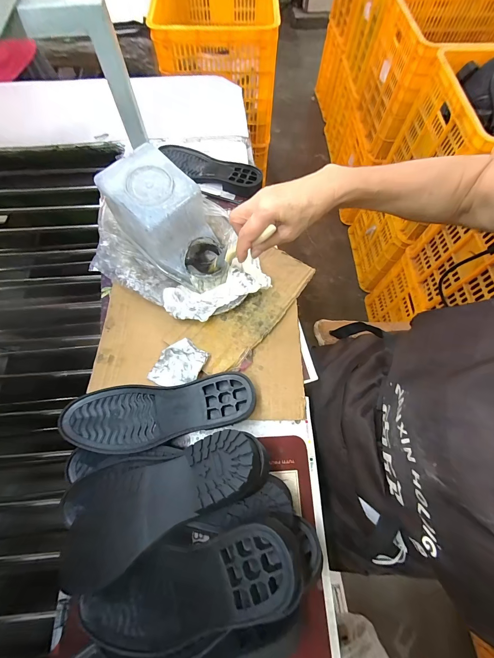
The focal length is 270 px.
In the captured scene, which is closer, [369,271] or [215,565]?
[215,565]

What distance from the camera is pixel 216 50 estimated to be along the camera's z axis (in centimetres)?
90.5

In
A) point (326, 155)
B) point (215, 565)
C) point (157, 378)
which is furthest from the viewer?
point (326, 155)

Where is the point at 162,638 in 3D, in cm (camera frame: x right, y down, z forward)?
(-8.5, 31.1, 27.2)

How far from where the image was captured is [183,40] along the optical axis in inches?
34.31

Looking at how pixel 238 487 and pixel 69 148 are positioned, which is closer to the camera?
pixel 238 487

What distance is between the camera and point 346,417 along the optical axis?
36.9cm

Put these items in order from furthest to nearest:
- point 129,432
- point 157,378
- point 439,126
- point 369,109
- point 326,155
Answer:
point 326,155 → point 369,109 → point 439,126 → point 157,378 → point 129,432

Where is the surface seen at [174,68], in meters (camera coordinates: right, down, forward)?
(-0.252, -0.906, 0.943)

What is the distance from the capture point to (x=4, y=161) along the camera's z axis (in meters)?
0.642

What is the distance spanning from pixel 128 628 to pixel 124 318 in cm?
37.9

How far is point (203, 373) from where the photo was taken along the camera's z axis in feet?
1.328

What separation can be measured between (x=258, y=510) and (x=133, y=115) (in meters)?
0.638

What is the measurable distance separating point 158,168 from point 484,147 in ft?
2.663

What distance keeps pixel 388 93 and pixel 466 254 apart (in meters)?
0.732

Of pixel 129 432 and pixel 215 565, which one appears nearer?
pixel 215 565

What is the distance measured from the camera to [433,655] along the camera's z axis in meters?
0.838

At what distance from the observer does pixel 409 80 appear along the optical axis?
0.879 meters

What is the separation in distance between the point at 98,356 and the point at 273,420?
0.289 metres

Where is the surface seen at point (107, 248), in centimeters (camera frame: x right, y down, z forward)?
(-23.6, -13.7, 45.8)

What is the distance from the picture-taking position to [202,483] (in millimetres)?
288

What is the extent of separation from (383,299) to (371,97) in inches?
32.94

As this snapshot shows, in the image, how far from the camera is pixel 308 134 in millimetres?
1715
